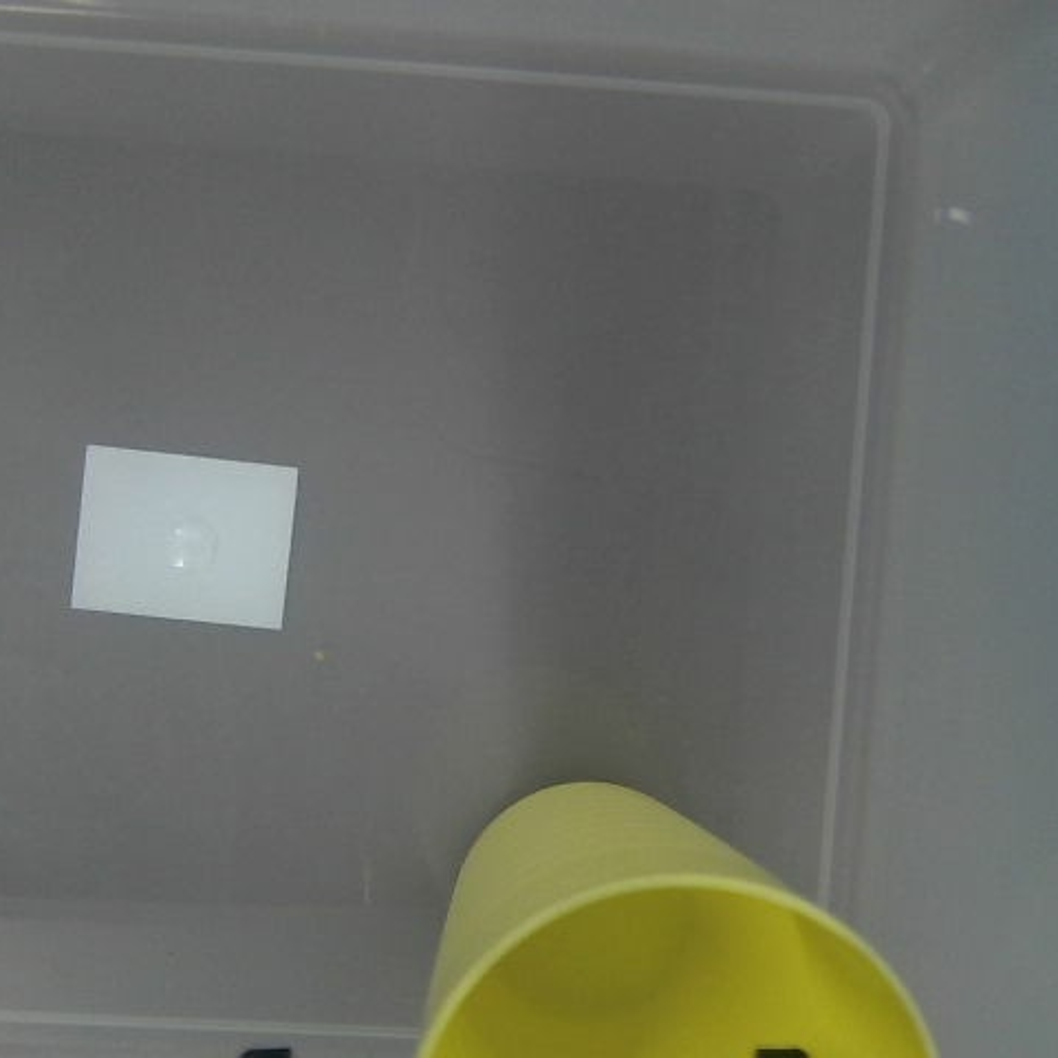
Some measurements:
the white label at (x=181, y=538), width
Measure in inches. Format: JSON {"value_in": 1.8}
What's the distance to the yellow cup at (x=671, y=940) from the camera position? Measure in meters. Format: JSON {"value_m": 0.219}
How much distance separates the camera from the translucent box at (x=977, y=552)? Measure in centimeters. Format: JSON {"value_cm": 22.5}
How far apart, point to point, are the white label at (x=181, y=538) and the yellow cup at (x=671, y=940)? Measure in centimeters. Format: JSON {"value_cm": 13.5}
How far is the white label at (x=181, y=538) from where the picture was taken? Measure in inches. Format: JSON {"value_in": 8.6}
